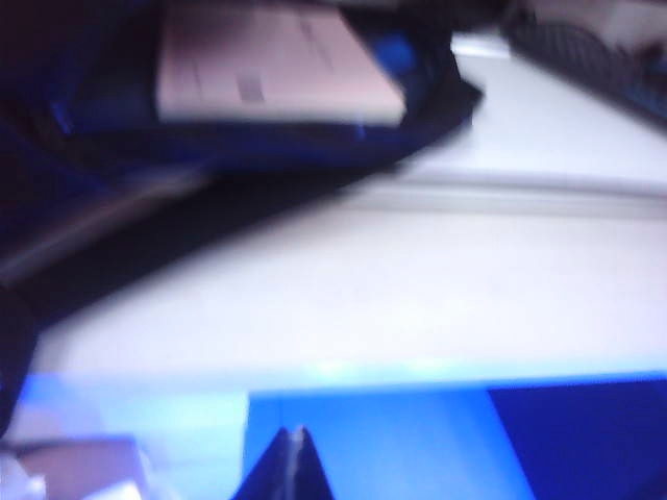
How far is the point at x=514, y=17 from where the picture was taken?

approx. 66.9 centimetres

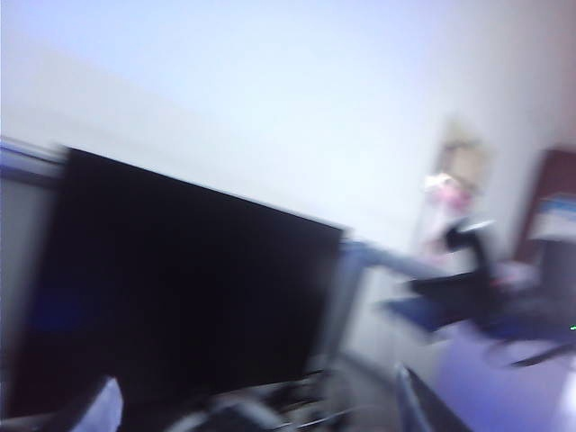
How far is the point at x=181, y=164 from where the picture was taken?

approx. 62.1 centimetres

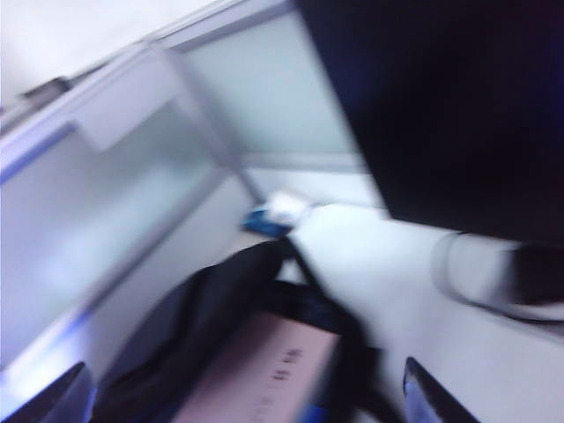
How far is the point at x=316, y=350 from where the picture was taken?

approx. 48.0 centimetres

